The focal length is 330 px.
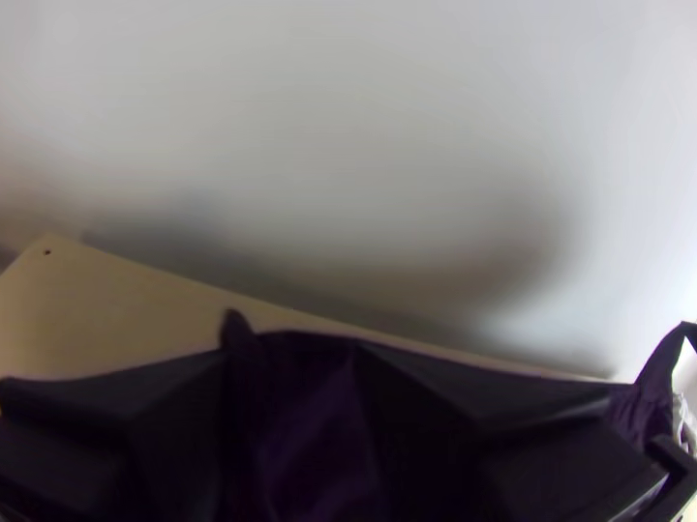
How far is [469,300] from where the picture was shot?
44.2cm

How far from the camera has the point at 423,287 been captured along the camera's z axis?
0.421m

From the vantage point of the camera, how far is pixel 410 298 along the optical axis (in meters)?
0.429

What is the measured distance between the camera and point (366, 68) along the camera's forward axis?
0.922ft

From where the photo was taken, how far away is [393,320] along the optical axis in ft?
1.465

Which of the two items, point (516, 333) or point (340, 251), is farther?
point (516, 333)

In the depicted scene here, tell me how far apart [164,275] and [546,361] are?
2.139ft

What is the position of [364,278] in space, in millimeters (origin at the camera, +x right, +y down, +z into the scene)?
(20, 22, 408)

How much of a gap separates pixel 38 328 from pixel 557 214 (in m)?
0.551

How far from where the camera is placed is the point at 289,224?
0.364 m

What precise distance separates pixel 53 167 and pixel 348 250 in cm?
39.9

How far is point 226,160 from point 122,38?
18.9 cm

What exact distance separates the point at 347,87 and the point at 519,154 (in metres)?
0.207

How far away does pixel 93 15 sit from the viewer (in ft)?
0.675

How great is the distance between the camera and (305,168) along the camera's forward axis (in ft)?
1.089

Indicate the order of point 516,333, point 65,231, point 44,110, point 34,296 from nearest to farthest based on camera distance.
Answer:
point 34,296
point 44,110
point 65,231
point 516,333

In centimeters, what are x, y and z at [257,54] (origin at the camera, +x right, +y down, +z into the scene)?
(-7.9, -19.8, 26.5)

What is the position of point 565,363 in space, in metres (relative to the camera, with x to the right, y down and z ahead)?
(0.466, 0.208, 0.571)

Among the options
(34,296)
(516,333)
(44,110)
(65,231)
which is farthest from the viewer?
(516,333)

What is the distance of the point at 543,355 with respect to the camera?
1.773ft

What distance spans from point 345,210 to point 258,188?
0.095m

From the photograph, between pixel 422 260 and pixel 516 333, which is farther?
pixel 516 333

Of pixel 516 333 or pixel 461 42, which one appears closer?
pixel 461 42
